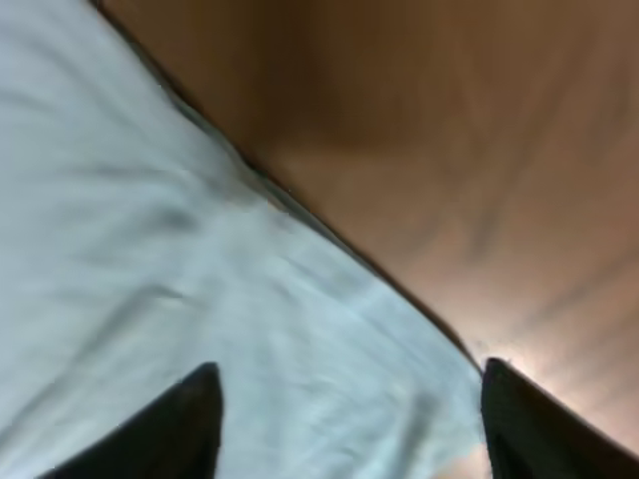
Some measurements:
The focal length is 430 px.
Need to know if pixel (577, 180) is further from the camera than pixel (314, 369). no
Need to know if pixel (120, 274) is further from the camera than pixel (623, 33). yes
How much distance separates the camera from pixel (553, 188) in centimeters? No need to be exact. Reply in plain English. Pixel (553, 188) lies at roughly 17 cm from the camera.
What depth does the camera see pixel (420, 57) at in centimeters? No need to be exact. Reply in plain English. From the lens, pixel (420, 57) is about 16 cm away.
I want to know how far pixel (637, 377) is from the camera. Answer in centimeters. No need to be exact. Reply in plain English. The distance from the camera to pixel (637, 377) is 18 cm.
